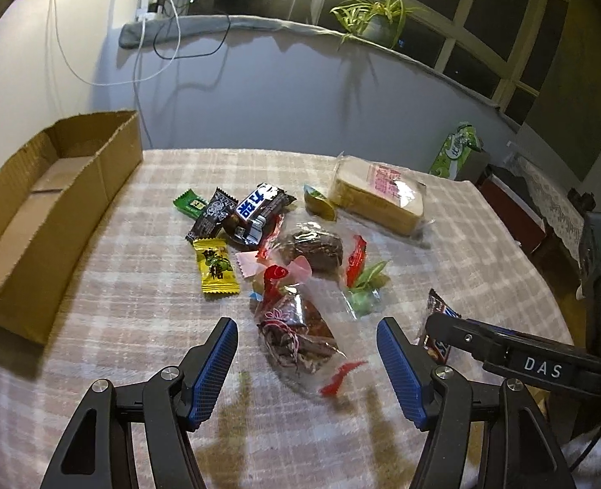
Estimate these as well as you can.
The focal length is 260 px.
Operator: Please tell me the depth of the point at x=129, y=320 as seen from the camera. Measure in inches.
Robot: About 5.7 inches.
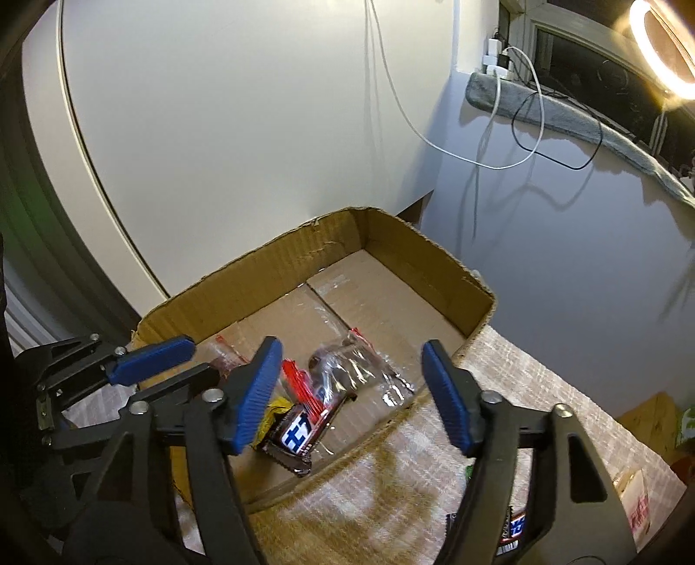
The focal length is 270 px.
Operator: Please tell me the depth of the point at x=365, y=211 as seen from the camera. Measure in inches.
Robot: About 10.5 inches.
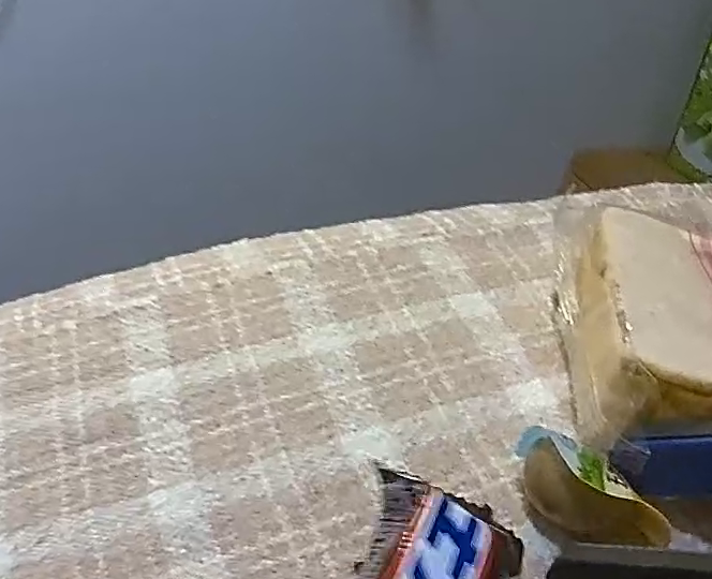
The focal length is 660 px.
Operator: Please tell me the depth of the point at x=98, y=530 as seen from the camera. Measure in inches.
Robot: About 5.4 inches.
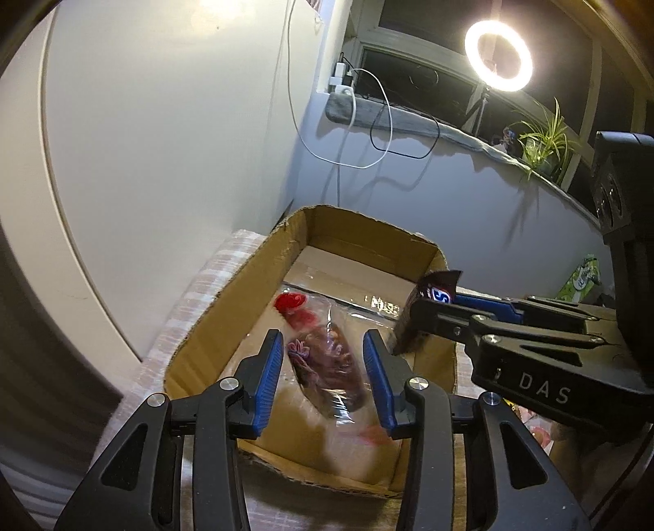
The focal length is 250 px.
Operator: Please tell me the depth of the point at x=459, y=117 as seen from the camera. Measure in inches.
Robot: About 41.4 inches.
